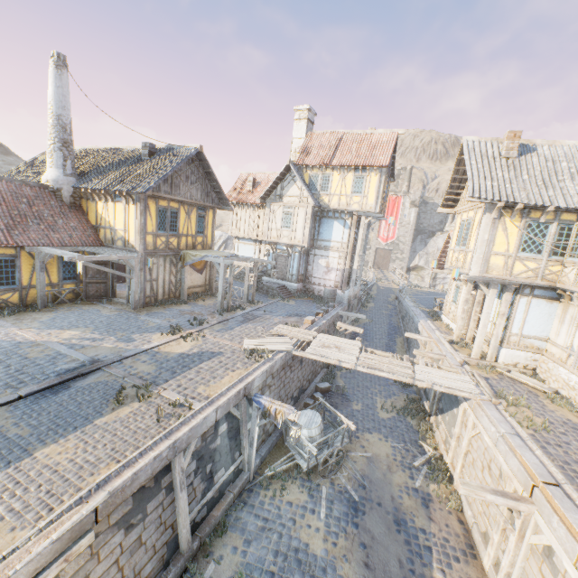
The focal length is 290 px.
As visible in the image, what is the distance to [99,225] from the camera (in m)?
15.6

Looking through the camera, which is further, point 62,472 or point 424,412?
point 424,412

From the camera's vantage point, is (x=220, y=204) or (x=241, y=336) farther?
(x=220, y=204)

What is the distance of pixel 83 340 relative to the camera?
10891mm

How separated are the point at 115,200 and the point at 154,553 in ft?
48.4

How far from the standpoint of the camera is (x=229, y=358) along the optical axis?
10859 mm

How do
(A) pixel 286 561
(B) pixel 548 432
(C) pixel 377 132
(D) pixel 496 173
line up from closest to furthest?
(A) pixel 286 561, (B) pixel 548 432, (D) pixel 496 173, (C) pixel 377 132

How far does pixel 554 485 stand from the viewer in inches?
249

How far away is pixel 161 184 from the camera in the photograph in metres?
14.8

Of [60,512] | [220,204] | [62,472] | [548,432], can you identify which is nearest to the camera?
[60,512]

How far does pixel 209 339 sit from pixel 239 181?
1919 cm

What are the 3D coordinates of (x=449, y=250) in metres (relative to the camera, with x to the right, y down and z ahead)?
(8.64, -2.07, 15.58)

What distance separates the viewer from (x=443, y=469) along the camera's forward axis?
10969mm

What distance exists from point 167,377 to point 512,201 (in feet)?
45.5

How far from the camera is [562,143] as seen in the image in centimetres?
1235

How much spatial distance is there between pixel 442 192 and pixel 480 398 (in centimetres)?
8446

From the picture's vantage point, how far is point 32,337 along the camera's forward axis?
1060 cm

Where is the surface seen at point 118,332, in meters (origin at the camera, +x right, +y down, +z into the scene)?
(-7.03, 1.81, 11.93)

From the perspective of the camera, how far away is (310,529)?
8195 millimetres

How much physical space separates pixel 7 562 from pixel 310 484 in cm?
784

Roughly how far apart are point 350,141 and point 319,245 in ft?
26.3

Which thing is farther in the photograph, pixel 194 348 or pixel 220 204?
pixel 220 204

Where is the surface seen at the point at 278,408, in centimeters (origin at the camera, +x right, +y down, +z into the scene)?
(-31, 356, 859)
